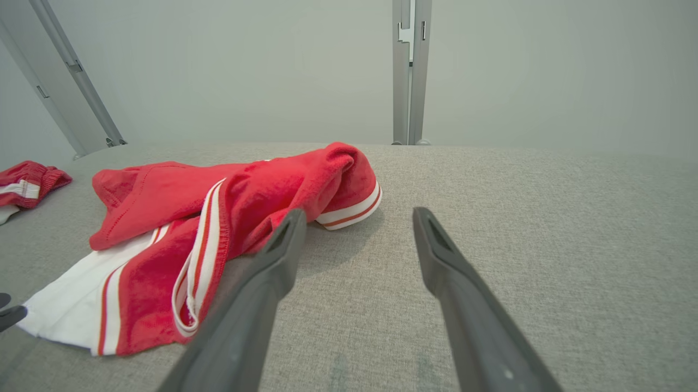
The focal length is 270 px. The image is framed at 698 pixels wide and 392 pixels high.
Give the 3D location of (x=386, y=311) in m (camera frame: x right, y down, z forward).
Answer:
(0.025, 0.078, 0.179)

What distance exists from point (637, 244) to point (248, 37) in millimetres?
763

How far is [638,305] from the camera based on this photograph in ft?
0.546

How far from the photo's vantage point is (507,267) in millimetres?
198

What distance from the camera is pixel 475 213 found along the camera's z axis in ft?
0.815

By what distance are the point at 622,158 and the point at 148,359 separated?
0.527m

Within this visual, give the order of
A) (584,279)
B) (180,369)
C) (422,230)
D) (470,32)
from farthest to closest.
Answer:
(470,32) > (584,279) > (422,230) > (180,369)

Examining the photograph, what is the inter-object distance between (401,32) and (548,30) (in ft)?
0.914

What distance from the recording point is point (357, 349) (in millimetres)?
162

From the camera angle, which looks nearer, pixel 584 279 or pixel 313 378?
pixel 313 378

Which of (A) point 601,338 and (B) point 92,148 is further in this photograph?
(B) point 92,148

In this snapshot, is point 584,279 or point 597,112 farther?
point 597,112

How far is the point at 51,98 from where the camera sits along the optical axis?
758mm

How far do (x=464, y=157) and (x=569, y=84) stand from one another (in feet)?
1.274

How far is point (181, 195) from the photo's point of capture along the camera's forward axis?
0.808ft

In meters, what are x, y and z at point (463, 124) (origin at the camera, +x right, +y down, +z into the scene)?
(0.277, -0.169, 0.641)

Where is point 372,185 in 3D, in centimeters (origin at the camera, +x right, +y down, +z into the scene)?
(2.0, -0.7, 21.7)

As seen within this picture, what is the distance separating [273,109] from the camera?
2.396ft

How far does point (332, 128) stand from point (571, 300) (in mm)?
634

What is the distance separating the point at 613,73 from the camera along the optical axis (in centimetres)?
50.0

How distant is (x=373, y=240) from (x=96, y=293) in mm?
203

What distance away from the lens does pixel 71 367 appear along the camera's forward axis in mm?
169

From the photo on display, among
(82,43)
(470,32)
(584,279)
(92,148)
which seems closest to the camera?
(584,279)
